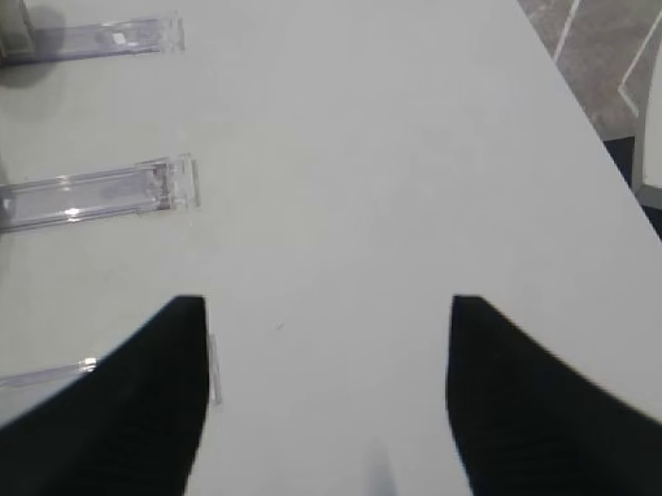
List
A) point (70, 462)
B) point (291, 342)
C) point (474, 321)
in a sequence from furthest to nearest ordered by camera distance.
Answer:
point (291, 342)
point (474, 321)
point (70, 462)

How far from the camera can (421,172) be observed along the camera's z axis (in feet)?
1.254

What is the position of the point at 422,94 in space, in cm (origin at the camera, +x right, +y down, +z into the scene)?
(6.2, -10.4, 42.1)

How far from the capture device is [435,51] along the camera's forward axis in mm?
448

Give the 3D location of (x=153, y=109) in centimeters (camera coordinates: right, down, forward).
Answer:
(-11.2, -8.7, 39.6)

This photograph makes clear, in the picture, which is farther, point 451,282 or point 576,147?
point 576,147

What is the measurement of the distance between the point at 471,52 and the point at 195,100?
0.200 metres

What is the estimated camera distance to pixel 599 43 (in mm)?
1662

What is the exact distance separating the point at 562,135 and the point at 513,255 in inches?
4.13

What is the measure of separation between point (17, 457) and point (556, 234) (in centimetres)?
33.8

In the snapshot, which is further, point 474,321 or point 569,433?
point 474,321

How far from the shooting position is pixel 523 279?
34.4 centimetres

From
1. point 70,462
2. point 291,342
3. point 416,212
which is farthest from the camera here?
point 416,212

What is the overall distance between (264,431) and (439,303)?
109 millimetres

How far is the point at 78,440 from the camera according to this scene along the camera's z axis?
0.232ft

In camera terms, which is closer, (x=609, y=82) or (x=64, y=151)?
(x=64, y=151)

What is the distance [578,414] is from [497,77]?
0.391m

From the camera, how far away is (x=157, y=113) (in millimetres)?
394

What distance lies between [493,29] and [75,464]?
18.27 inches

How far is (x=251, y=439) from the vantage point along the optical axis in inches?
11.13

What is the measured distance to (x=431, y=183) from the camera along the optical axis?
37.7 cm

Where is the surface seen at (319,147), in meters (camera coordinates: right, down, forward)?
(-0.007, -0.062, 0.387)

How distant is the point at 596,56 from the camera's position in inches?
64.32
